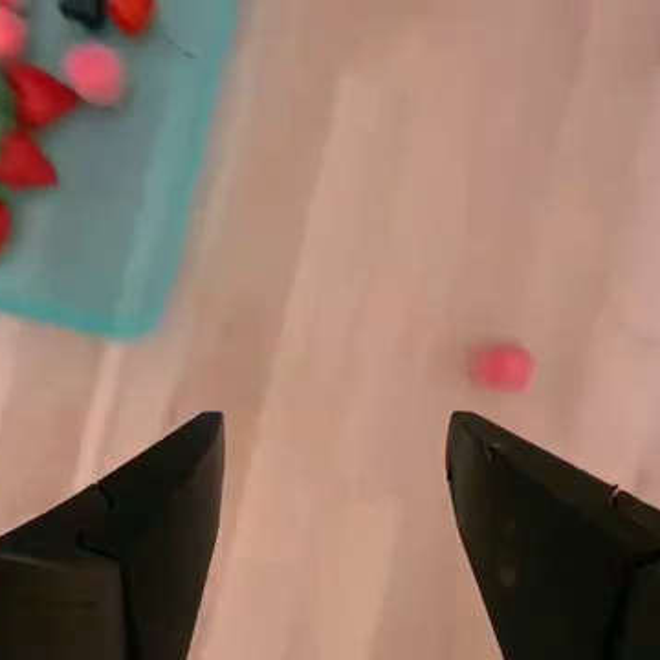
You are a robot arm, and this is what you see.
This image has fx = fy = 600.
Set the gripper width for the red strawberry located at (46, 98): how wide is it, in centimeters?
2.6 centimeters
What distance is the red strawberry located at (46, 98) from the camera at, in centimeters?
Depth: 31.0 centimeters.
